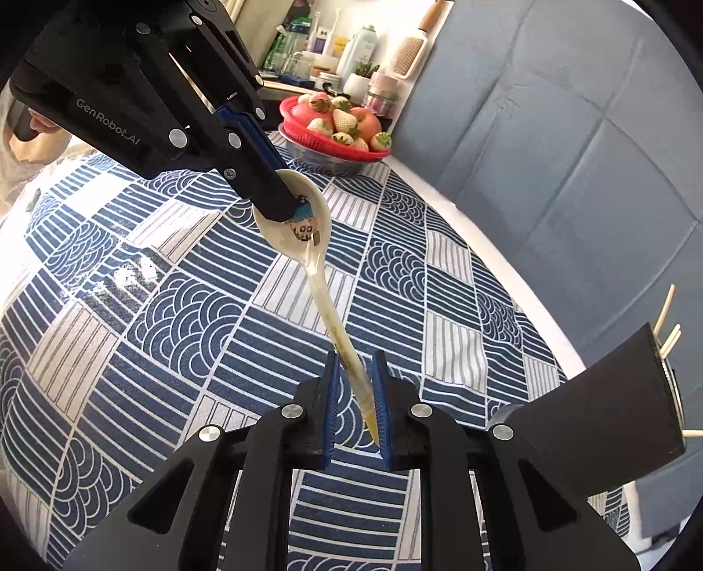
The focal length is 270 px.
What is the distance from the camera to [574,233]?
290 mm

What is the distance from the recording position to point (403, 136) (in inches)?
20.35

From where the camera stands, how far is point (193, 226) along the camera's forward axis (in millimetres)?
221

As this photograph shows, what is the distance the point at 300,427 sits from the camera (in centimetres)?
7.4

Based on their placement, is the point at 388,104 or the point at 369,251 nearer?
the point at 369,251

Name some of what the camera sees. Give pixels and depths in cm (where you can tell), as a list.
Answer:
- cream ceramic spoon (327, 303): 12.2 cm
- black utensil cup (615, 395)
- brush (407, 56)

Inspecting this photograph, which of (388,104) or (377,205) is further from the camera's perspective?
(388,104)

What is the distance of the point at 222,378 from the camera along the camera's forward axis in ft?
0.502

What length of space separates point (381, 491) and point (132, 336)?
197 mm

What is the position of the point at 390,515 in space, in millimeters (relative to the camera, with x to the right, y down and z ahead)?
(25, 143, 128)

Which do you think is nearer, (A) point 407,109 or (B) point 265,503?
(B) point 265,503

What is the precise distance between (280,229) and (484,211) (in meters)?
0.410

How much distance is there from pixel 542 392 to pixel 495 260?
225mm

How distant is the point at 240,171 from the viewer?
3.65 inches

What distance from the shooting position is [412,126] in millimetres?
489

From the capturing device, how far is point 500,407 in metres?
0.213

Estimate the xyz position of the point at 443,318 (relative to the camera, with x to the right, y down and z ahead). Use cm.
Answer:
(9.4, 2.6, 26.2)

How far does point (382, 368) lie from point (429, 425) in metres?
0.035
